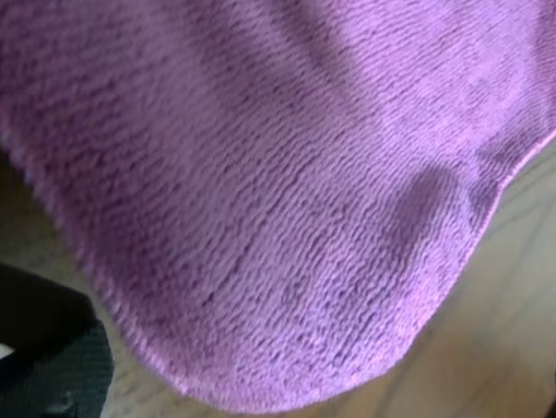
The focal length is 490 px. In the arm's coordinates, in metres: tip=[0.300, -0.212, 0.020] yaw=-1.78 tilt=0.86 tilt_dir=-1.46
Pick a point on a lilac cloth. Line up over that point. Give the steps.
Lilac cloth: pixel (262, 77)
Spot straight below the gripper: (280, 324)
Gap right in the picture ≈ 0.010 m (measured in the arm's xy plane; from this camera angle, the point appears left of the landing spot)
Gap up in the picture ≈ 0.051 m
Picture right, in the arm's axes = (cos(yaw), sin(yaw)) = (cos(-1.78), sin(-1.78)) = (-0.208, -0.978)
Picture up, in the arm's axes = (-sin(yaw), cos(yaw)) = (0.978, -0.208)
Move = gap right * picture right + gap up * picture up = 0.010 * (-0.208, -0.978) + 0.051 * (0.978, -0.208) = (0.048, -0.020) m
New position = tip + move = (0.300, -0.212) + (0.048, -0.020) = (0.348, -0.232) m
Length of the move = sqrt(0.048^2 + (-0.020)^2) = 0.052 m
Lined up to begin with (within 0.02 m)? 0.052 >= 0.02, so no
